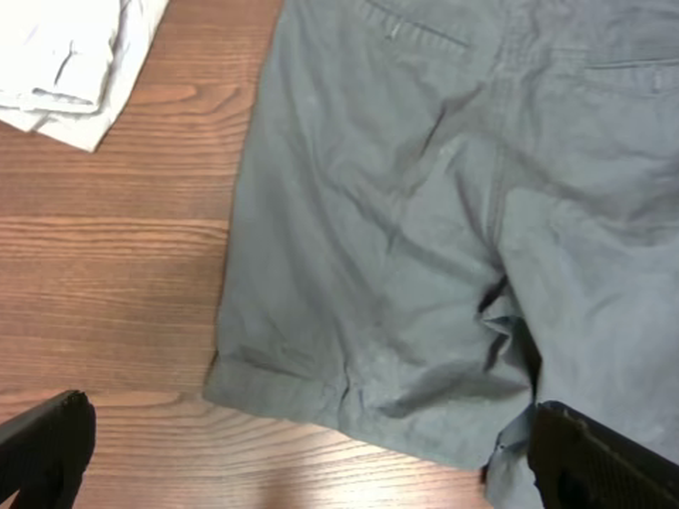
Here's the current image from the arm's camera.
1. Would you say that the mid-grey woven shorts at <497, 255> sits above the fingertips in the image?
yes
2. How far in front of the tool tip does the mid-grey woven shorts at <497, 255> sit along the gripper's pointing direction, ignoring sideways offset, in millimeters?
~299mm
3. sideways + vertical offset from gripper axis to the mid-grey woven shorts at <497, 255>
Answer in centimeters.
16.4cm to the right, then 10.8cm down
